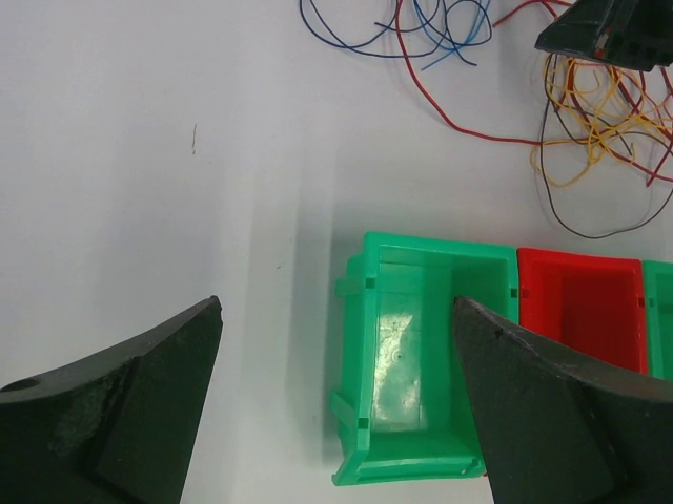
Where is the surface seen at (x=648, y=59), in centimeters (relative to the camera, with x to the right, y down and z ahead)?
(23.5, -15.0, 31.1)

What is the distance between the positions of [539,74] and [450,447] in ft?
1.259

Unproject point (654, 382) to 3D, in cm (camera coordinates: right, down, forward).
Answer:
(5.6, 2.3, 7.3)

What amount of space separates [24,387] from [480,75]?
1.455 feet

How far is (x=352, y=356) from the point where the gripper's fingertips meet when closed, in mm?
146

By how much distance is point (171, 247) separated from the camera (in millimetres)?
313

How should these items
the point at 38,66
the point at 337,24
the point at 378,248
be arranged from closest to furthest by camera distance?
the point at 378,248, the point at 38,66, the point at 337,24

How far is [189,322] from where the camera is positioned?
11.8 centimetres

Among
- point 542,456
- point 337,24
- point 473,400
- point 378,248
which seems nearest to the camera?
point 542,456

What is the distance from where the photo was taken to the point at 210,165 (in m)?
0.329

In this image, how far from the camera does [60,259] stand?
0.292 metres

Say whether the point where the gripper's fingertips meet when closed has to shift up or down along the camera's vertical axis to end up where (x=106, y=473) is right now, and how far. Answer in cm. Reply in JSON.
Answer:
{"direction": "down", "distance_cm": 2.4}

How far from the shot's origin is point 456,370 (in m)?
0.355

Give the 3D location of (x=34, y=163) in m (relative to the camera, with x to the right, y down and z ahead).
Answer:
(-0.222, -0.067, 0.295)

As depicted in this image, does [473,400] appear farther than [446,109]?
No

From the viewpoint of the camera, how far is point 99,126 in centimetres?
31.0

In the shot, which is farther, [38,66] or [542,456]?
[38,66]

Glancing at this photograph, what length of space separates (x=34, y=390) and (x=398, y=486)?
332 mm

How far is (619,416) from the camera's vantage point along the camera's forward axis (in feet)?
0.199

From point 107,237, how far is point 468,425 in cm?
31.5

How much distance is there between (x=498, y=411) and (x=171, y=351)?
0.086m

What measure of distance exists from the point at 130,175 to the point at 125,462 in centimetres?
27.6

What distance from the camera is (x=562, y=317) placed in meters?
0.393

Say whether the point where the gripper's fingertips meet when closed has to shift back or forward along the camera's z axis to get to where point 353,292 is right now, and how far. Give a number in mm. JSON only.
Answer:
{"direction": "forward", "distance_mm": 138}

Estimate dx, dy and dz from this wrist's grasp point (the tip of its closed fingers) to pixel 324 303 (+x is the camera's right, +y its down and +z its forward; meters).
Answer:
(-0.011, 0.023, 0.191)

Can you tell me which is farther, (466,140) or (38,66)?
(466,140)

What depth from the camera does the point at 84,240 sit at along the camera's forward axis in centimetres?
29.8
